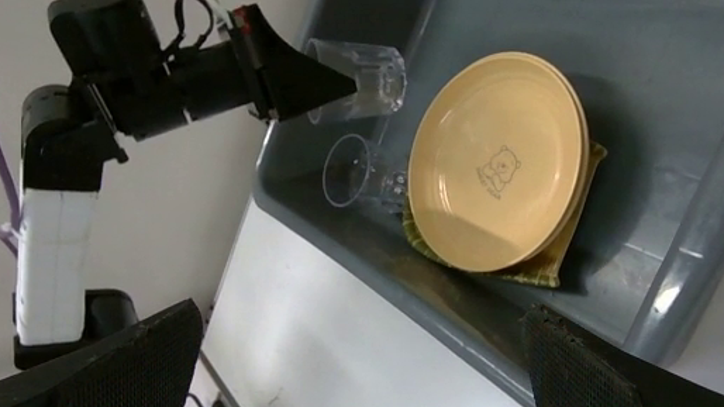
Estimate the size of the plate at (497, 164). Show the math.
True size ≈ 19.7 cm
Edges: (476, 270), (519, 54)
Size in pixels = √((519 - 476)² + (270 - 54)²) = 220 px
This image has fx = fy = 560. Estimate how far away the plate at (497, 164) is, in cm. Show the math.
Distance from the camera = focal length × true size / size in pixels = 560 × 19.7 / 220 = 50.1 cm
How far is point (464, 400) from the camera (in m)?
0.56
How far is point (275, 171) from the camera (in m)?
0.68
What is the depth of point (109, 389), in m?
0.10
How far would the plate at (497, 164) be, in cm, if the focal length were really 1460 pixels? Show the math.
Distance from the camera = focal length × true size / size in pixels = 1460 × 19.7 / 220 = 130.7 cm
